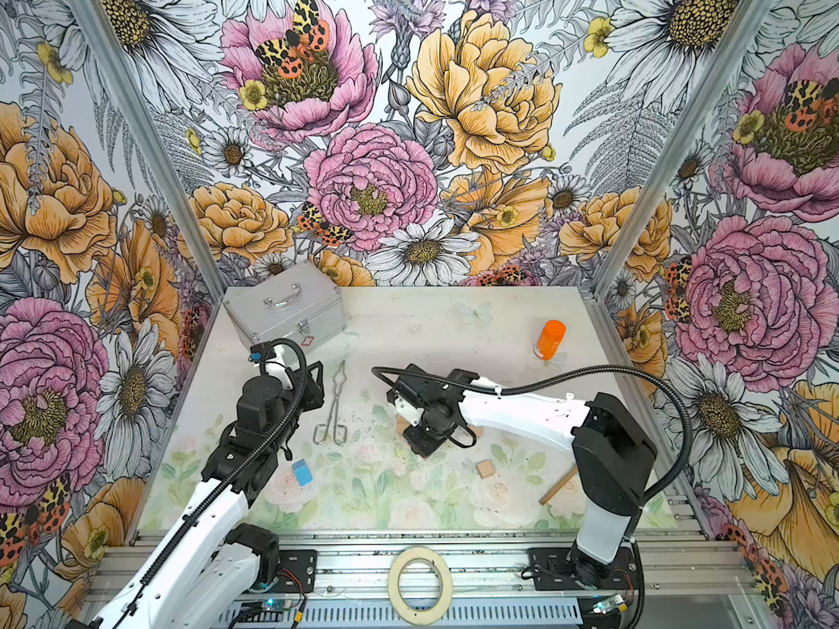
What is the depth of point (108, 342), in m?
0.78
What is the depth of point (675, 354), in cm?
95.9
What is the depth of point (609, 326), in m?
1.22
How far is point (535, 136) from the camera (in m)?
0.92
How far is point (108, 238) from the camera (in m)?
0.78
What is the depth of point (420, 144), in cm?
92.8
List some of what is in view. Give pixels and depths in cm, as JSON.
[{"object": "thin wood stick", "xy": [559, 484], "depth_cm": 85.9}, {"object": "metal tongs", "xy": [340, 430], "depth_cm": 93.2}, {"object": "orange plastic bottle", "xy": [554, 331], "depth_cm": 101.5}, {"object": "masking tape roll", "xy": [426, 552], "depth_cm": 74.8}, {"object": "aluminium frame rail", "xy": [312, 565], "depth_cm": 75.3}]
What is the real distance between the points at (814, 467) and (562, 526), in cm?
41.8
